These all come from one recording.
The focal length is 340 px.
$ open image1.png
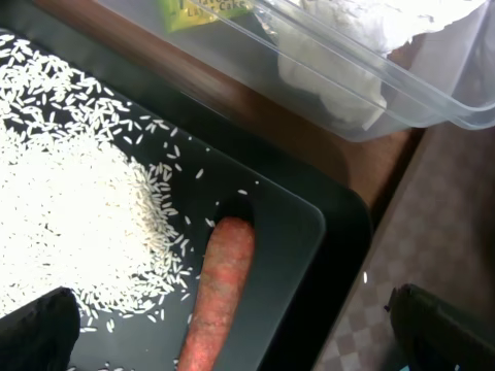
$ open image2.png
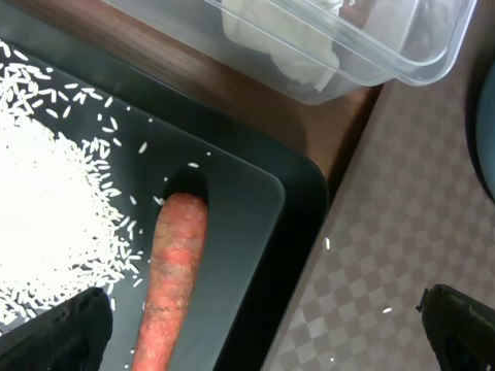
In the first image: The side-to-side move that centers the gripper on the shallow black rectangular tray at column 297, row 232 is 0.044 meters right.
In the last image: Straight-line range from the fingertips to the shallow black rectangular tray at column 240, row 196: 0.117 meters.
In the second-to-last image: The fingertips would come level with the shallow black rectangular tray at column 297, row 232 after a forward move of 0.115 meters.
